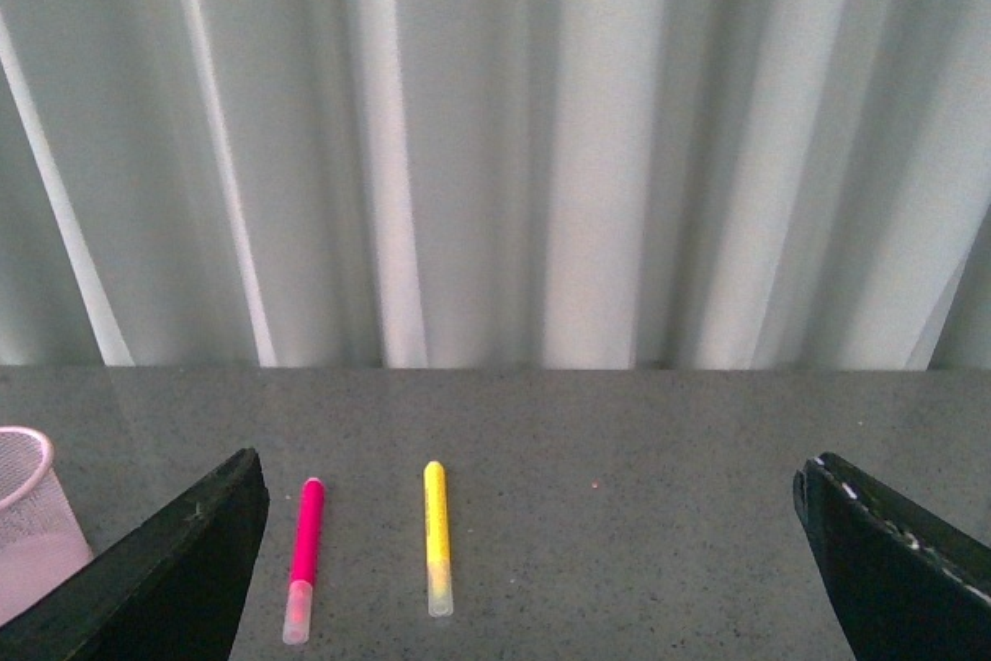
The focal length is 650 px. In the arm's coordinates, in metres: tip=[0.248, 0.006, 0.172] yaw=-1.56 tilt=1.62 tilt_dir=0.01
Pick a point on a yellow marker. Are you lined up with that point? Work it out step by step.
Yellow marker: pixel (437, 557)
Spot straight below the gripper: below the image
Error right in the image ≈ -0.036 m
Error up in the image ≈ 0.237 m
Image right, in the arm's axes = (cos(yaw), sin(yaw)) = (cos(-1.56), sin(-1.56)) = (0.011, -1.000)
Image up, in the arm's axes = (-sin(yaw), cos(yaw)) = (1.000, 0.011)
Move = error right * image right + error up * image up = -0.036 * (0.011, -1.000) + 0.237 * (1.000, 0.011) = (0.237, 0.039) m
Goal = tip + move = (0.248, 0.006) + (0.237, 0.039) = (0.485, 0.045) m
Distance to move = sqrt(0.237^2 + 0.039^2) = 0.240 m
Lined up (within 0.02 m)? 0.240 >= 0.02, so no
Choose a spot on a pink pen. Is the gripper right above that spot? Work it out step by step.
Pink pen: pixel (301, 553)
Spot straight below the gripper: below the image
Error right in the image ≈ -0.127 m
Error up in the image ≈ 0.237 m
Image right, in the arm's axes = (cos(yaw), sin(yaw)) = (cos(-1.56), sin(-1.56)) = (0.011, -1.000)
Image up, in the arm's axes = (-sin(yaw), cos(yaw)) = (1.000, 0.011)
Move = error right * image right + error up * image up = -0.127 * (0.011, -1.000) + 0.237 * (1.000, 0.011) = (0.236, 0.130) m
Goal = tip + move = (0.248, 0.006) + (0.236, 0.130) = (0.484, 0.136) m
Distance to move = sqrt(0.236^2 + 0.130^2) = 0.269 m
Lined up (within 0.02 m)? 0.269 >= 0.02, so no
